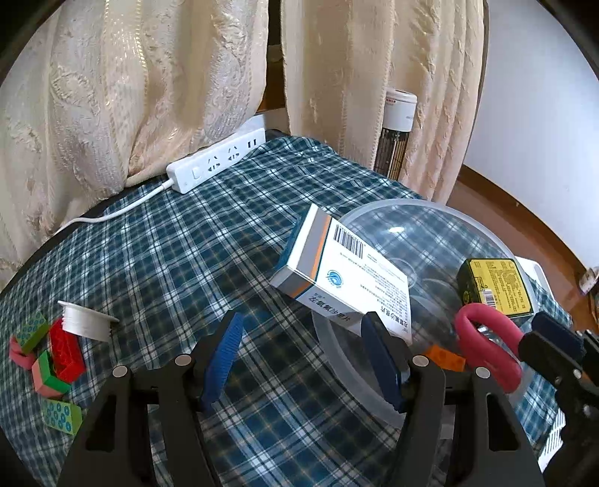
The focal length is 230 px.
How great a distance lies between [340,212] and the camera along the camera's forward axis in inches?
10.03

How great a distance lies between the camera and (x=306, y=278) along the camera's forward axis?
0.375ft

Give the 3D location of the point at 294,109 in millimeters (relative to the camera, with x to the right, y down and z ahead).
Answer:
(-14, -304, 422)

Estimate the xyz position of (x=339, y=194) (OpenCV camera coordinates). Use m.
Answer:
(0.049, -0.075, 0.285)

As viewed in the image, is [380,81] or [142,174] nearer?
[142,174]

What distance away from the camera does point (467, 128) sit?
879 millimetres

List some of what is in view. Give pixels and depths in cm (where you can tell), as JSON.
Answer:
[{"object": "white power strip", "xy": [221, 161], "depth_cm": 32.8}, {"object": "red brick", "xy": [67, 352]}, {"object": "white medicine box", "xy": [337, 274], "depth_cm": 12.9}, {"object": "orange brick", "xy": [446, 358], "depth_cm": 12.4}, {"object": "yellow-green box", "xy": [498, 285]}, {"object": "clear plastic bowl", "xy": [404, 202]}]

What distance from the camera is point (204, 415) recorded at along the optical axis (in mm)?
119

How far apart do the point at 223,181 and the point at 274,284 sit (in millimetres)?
249

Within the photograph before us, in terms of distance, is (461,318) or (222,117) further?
(222,117)

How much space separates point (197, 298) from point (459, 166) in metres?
1.466

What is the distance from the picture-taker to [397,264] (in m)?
0.207

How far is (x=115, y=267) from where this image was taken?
0.205 m

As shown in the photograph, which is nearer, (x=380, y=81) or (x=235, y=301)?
(x=235, y=301)

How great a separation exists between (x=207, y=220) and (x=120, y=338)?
16.2 cm

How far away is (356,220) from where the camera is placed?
0.681 feet

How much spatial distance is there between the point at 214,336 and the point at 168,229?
207mm

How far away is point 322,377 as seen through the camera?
14.1cm
